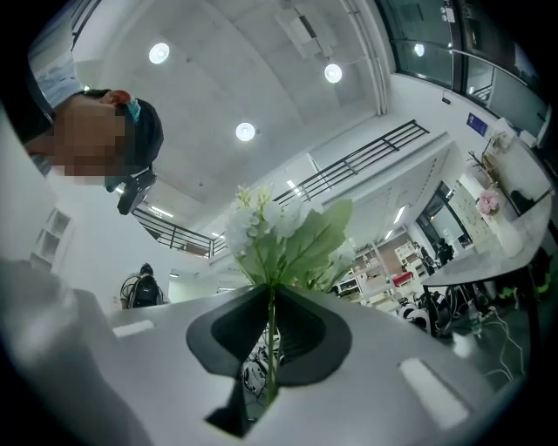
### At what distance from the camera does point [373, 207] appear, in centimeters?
Approximately 290.5cm.

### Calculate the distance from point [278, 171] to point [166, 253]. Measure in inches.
Approximately 149.4in.

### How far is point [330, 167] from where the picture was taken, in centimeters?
Approximately 305.1cm.

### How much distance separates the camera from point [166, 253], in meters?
Approximately 1.909m.

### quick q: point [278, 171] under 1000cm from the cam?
Yes.

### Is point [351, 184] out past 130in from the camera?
No.

